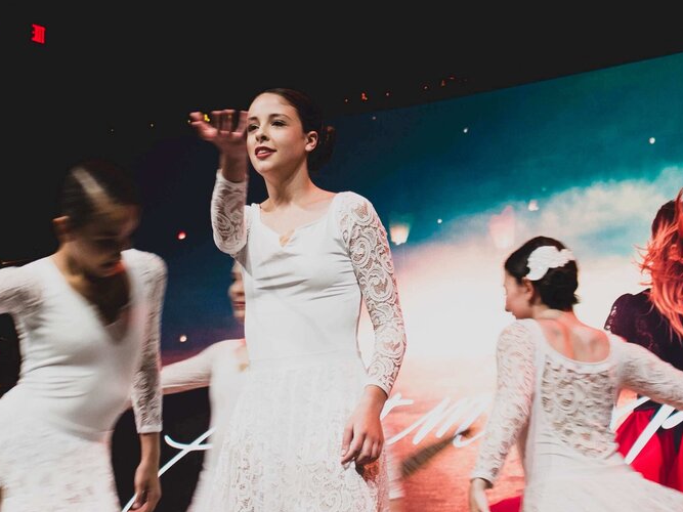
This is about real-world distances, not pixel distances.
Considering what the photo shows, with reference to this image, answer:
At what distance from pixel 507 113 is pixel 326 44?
110 centimetres

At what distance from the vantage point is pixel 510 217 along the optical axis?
5.10m

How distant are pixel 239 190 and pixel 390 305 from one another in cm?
41

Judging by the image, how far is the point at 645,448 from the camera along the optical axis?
464 centimetres

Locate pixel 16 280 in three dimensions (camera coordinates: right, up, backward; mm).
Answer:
(-713, -53, -2434)

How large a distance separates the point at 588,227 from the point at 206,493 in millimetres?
2991

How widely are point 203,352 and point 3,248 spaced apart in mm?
1489

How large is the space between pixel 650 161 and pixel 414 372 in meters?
1.52

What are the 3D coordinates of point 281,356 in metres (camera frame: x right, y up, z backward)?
(-0.13, -0.21, -2.27)

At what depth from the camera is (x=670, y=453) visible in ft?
15.0

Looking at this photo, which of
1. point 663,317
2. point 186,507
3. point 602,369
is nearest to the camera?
point 602,369

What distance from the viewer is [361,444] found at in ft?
6.79

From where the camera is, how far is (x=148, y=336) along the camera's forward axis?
8.71 feet

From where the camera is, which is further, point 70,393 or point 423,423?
point 423,423

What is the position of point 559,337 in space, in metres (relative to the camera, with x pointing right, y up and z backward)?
(0.72, -0.27, -3.54)

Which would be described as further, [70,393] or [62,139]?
[62,139]

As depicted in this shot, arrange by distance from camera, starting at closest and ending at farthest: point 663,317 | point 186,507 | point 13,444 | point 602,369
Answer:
point 13,444 → point 602,369 → point 663,317 → point 186,507

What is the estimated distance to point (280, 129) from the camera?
2380 mm

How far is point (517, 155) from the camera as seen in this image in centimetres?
515

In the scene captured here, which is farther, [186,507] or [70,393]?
[186,507]

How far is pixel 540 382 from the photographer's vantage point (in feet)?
11.3

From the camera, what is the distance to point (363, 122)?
18.7 feet

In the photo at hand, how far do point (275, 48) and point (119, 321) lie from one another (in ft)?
11.6
